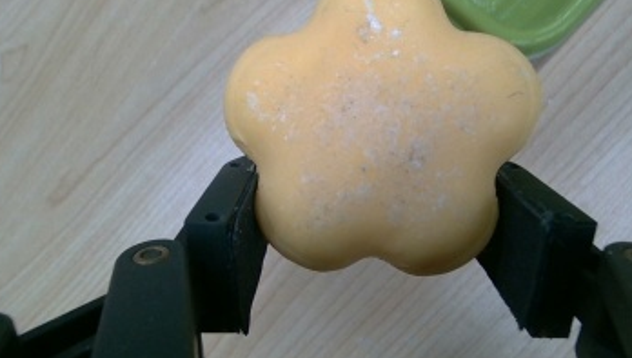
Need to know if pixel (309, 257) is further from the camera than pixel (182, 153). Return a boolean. False
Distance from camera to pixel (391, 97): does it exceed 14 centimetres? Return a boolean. False
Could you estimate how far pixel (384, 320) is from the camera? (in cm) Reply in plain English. The photo places pixel (384, 320) at a depth of 17.6 centimetres.
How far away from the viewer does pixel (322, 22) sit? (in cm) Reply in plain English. Pixel (322, 22) has a depth from the camera of 7.7 centimetres.
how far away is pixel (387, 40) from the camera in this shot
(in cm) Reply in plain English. Looking through the camera, pixel (387, 40) is about 7.2 centimetres away.
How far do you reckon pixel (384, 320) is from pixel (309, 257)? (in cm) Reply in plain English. From pixel (384, 320) to pixel (309, 257) it is 11.5 centimetres.
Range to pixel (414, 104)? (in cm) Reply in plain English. The z-distance from the camera to pixel (414, 104) is 7.1 centimetres.
